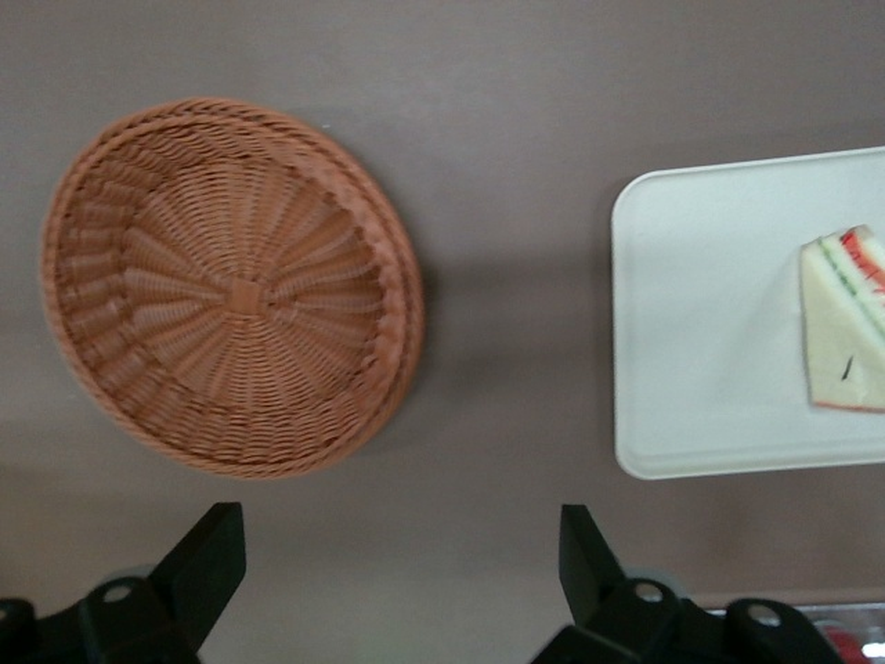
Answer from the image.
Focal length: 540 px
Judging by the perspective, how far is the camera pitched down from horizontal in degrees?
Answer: 73°
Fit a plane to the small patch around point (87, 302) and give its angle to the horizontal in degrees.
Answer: 56°
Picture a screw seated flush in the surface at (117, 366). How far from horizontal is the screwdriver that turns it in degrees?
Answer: 32°
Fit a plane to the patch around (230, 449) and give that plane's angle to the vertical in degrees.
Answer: 34°
